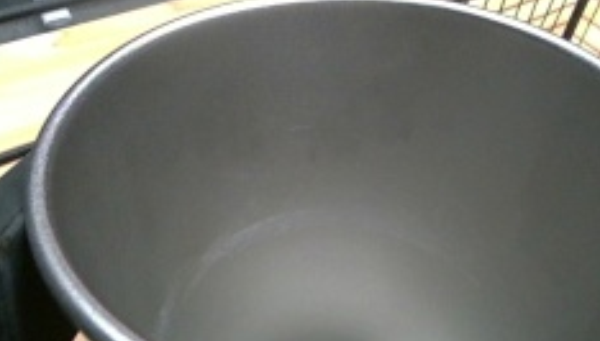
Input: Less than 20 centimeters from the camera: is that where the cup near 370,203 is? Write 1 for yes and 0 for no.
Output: 1
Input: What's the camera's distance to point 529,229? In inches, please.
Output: roughly 3.7 inches
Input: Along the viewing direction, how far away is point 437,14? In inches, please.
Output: roughly 3.7 inches
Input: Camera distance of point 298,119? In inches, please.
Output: roughly 4.2 inches
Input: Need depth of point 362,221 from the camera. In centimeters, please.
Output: roughly 12.1 centimeters
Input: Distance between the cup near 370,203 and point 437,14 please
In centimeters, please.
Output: roughly 4.2 centimeters
